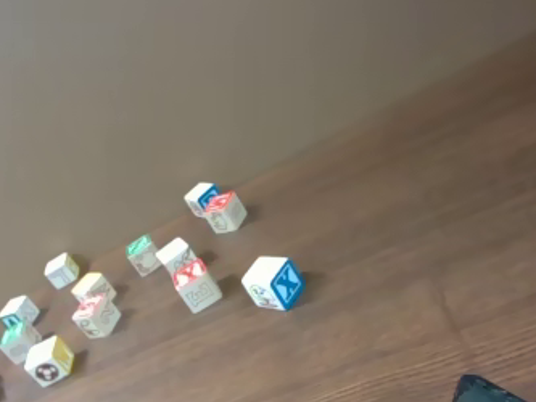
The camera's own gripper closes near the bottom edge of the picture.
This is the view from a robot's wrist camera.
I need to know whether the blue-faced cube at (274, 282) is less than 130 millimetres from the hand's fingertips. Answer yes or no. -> No.
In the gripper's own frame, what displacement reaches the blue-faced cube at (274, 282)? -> 55 millimetres right, then 141 millimetres down, then 260 millimetres forward.
